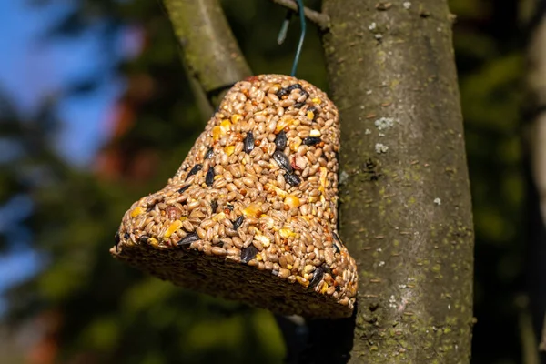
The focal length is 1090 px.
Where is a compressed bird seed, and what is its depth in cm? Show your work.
Location: (252, 206)
Edges: (216, 295), (305, 82)
Apparent size = √((305 − 216)² + (295 − 82)²) = 231 px
Physical size ≈ 10.2 cm
Distance from the camera = focal length × physical size / apparent size = 1090 × 10.2 / 231 = 48.1 cm
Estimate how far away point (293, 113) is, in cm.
50.0
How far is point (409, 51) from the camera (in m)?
0.538
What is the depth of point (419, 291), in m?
0.507
